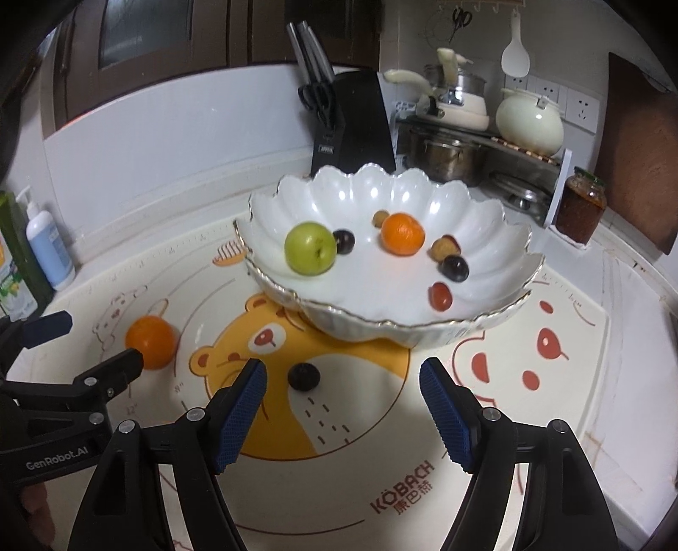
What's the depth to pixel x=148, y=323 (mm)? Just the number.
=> 163
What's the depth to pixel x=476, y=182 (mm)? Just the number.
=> 516
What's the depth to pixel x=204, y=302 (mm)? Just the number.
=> 232
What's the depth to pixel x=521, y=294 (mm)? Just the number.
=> 150
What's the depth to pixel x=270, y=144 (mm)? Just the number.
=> 438
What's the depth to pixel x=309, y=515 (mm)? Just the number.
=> 106
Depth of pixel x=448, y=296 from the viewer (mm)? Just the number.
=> 207
